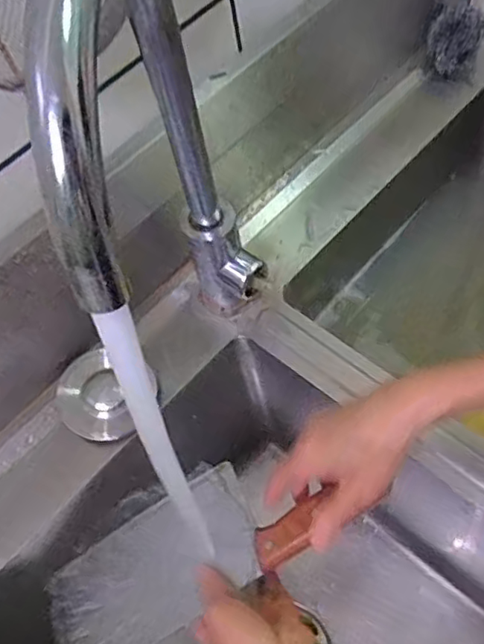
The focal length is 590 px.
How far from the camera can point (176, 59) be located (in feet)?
1.16

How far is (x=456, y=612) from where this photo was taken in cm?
62.7

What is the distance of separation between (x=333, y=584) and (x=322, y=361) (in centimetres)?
31.0

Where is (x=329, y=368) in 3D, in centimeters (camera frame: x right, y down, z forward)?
(8.1, 4.4, 53.2)

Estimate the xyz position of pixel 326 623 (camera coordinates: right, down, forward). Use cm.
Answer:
(9.9, 35.5, 65.2)

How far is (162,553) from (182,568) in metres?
0.02

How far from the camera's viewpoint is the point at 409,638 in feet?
2.06

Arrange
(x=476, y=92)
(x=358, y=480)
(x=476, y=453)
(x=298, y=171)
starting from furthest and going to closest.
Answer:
1. (x=476, y=92)
2. (x=298, y=171)
3. (x=476, y=453)
4. (x=358, y=480)

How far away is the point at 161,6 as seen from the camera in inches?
12.73

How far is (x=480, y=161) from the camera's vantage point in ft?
2.63

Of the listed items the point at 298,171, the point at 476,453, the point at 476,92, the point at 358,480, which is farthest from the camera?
the point at 476,92

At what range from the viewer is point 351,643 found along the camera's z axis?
0.64 m

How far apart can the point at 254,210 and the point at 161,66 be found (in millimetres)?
287

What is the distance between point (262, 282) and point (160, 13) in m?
0.23

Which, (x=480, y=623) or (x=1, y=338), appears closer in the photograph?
(x=1, y=338)

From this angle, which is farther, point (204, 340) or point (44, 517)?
point (204, 340)

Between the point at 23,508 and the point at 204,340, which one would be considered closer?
the point at 23,508

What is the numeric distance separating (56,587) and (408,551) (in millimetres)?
391

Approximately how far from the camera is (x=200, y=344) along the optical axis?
1.885ft

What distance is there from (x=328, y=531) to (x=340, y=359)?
0.18 meters

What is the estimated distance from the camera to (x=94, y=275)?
0.24 meters

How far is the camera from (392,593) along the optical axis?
0.66 m

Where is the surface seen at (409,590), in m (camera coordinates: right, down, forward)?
(0.198, 0.318, 0.652)
